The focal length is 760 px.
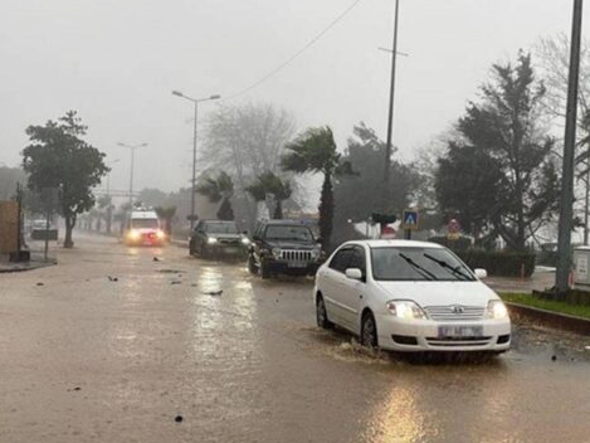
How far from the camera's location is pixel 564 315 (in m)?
12.7

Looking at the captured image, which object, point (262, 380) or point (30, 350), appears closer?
point (262, 380)

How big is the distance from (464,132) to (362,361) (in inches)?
1198

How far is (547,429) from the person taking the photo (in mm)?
6023

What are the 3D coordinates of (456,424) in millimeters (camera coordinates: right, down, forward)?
(1306, 1647, 6130)

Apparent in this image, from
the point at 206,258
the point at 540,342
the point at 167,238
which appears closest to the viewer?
the point at 540,342

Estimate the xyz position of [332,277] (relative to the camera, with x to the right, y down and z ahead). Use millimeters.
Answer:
(563, 832, 11336)

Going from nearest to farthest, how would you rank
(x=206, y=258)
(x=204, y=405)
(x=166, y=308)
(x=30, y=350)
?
(x=204, y=405) < (x=30, y=350) < (x=166, y=308) < (x=206, y=258)

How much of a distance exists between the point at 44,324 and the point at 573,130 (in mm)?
9844

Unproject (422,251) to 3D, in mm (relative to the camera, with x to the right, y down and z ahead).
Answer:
(1812, 421, 10829)

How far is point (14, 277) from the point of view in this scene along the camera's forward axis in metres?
20.7

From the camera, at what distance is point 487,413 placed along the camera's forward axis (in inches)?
258

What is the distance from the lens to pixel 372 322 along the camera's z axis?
9.43m

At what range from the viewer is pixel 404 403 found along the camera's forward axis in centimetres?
687

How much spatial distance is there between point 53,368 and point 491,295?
5.20 metres

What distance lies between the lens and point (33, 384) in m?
7.46

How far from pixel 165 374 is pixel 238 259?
2491cm

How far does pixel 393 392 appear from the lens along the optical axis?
7.34 metres

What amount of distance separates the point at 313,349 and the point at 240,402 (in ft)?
10.3

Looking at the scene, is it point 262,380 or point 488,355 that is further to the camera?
point 488,355

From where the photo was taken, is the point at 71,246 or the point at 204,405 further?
the point at 71,246

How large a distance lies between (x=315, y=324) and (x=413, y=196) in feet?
148

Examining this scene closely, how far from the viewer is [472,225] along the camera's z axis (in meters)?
37.1
